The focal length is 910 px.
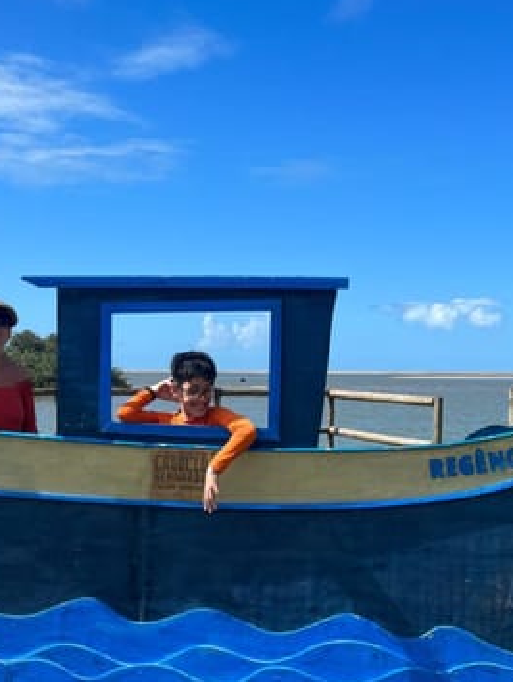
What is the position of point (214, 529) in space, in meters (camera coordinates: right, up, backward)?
(-0.19, -0.85, -4.09)

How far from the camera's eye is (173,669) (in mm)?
4107

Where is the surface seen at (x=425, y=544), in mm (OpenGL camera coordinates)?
(750, -906, -3998)

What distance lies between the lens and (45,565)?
13.8ft

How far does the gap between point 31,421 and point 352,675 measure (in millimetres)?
1970

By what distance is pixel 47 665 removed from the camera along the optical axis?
417cm

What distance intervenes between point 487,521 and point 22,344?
7.00 meters

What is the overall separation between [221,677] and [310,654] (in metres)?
0.42

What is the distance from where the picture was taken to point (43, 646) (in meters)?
4.20

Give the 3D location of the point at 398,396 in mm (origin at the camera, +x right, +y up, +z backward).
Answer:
(1530, -605, -9714)

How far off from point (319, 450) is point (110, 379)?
42.7 inches

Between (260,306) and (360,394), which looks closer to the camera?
(260,306)

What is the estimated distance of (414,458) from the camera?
3981 mm

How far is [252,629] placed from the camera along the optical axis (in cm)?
410

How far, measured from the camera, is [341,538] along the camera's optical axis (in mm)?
4043

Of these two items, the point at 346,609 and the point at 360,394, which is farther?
the point at 360,394

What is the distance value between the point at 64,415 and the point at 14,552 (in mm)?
676

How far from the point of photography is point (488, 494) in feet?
12.9

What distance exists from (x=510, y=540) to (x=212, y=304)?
5.64 ft

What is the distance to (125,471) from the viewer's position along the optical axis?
4116 millimetres

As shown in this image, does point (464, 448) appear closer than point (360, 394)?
Yes
